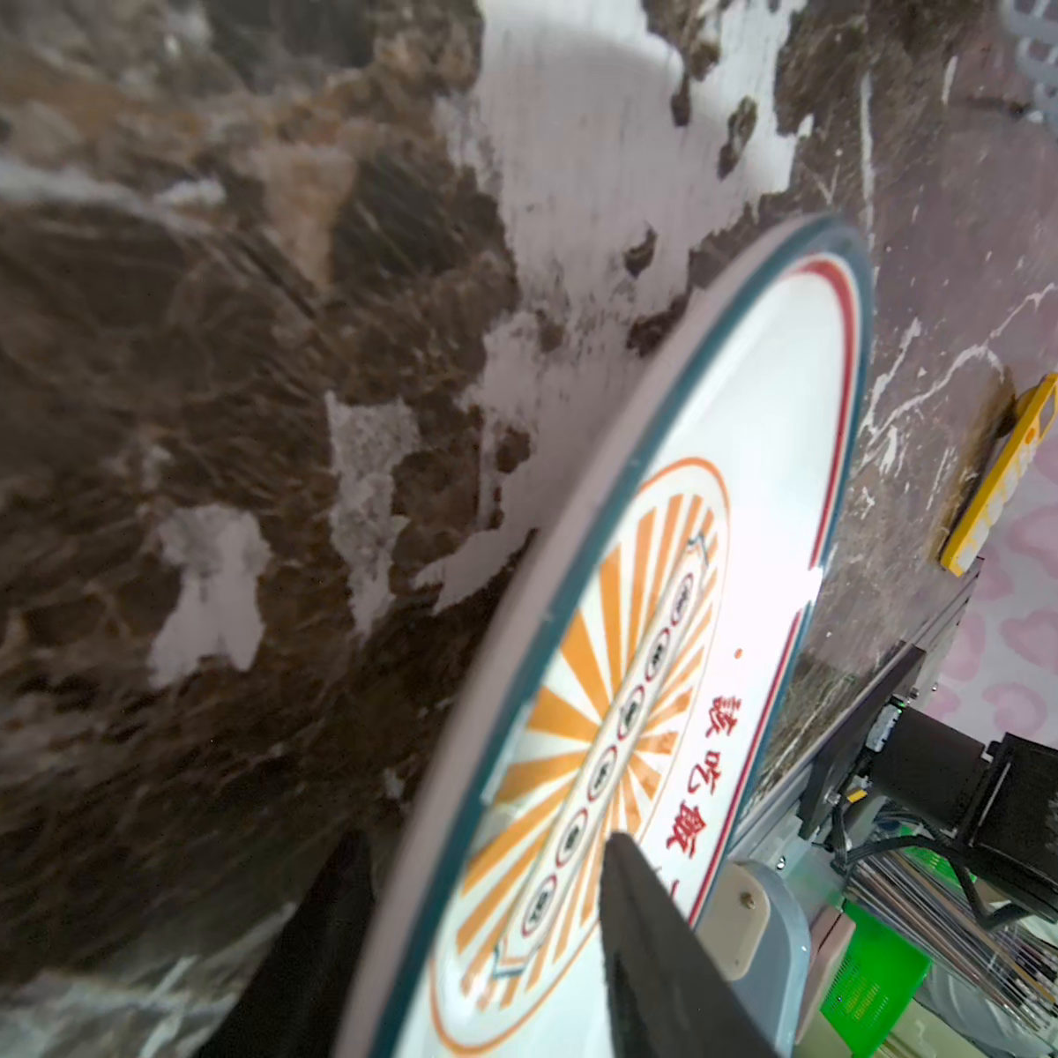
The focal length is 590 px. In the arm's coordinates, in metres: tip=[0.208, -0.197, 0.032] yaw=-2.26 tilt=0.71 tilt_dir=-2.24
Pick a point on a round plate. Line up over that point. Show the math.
Round plate: pixel (622, 696)
Going straight down, the gripper lands at: (480, 870)
Error right in the image ≈ 0.042 m
Error up in the image ≈ 0.005 m
Image right, in the arm's axes = (cos(yaw), sin(yaw)) = (cos(-2.26), sin(-2.26)) = (-0.636, -0.772)
Image up, in the arm's axes = (-sin(yaw), cos(yaw)) = (0.772, -0.636)
Move = error right × image right + error up × image up = 0.042 × (-0.636, -0.772) + 0.005 × (0.772, -0.636) = (-0.023, -0.036) m
New position = tip + move = (0.208, -0.197) + (-0.023, -0.036) = (0.185, -0.233) m
Length of the move = √((-0.023)² + (-0.036)²) = 0.043 m
Lined up already (within 0.02 m)? 0.043 ≥ 0.02, so no
